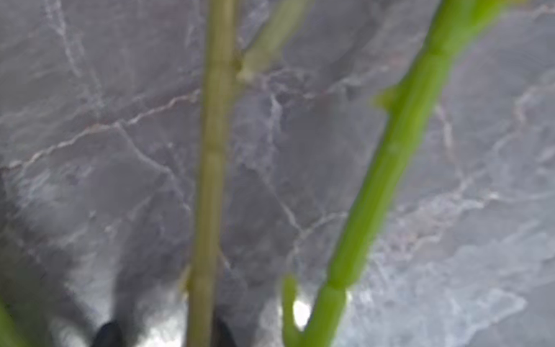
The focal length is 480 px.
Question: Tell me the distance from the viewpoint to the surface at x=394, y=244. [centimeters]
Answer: 10 cm

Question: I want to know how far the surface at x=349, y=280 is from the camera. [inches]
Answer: 4 in

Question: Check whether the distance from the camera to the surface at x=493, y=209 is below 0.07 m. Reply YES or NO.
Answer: NO

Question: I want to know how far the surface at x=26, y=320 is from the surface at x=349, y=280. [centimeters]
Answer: 6 cm

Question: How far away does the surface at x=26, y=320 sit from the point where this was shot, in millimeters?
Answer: 97 mm

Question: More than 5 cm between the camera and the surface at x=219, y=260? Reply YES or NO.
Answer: YES

